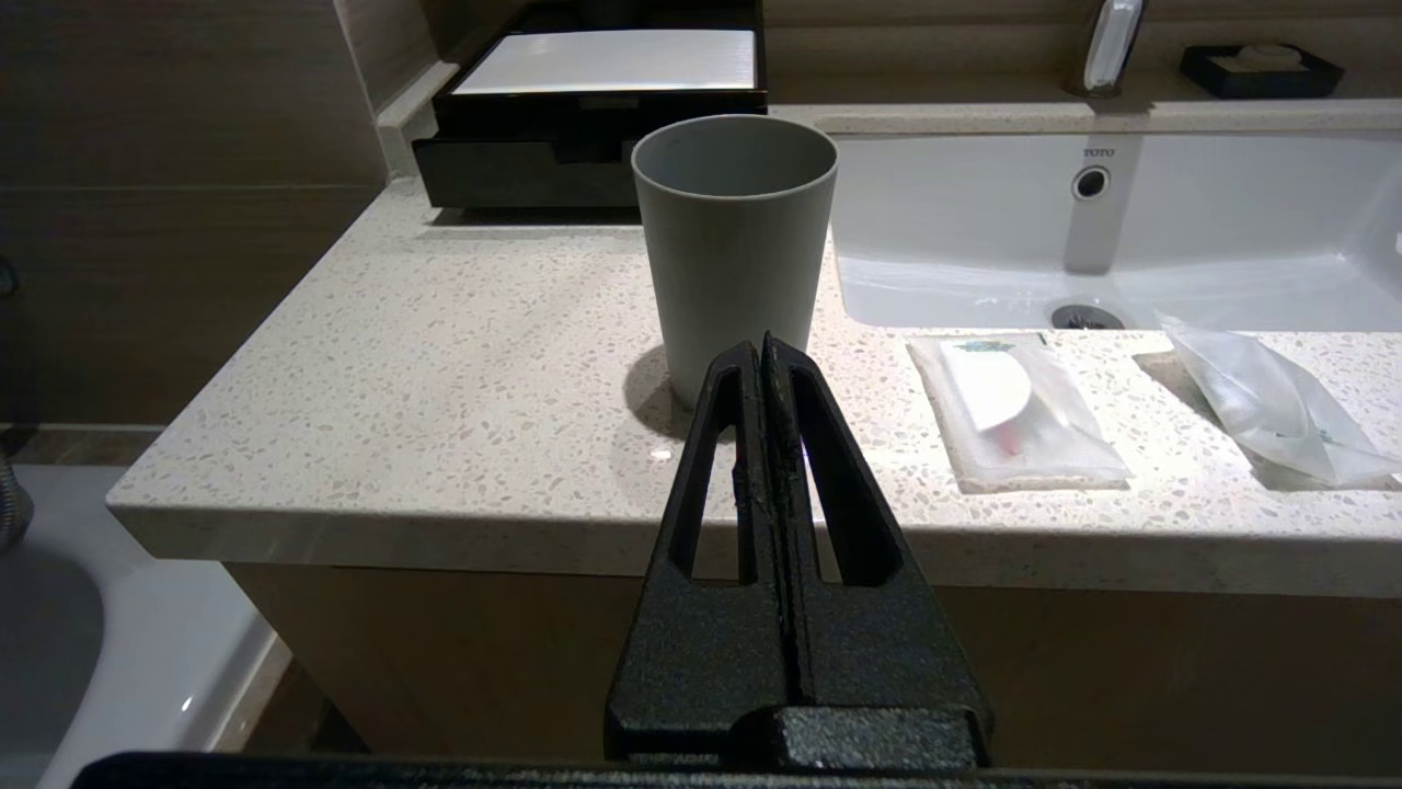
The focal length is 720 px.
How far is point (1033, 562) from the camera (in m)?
0.276
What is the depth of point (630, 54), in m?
0.503
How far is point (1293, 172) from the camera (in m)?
0.579
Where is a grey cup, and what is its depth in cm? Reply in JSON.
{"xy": [734, 241], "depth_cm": 24.1}
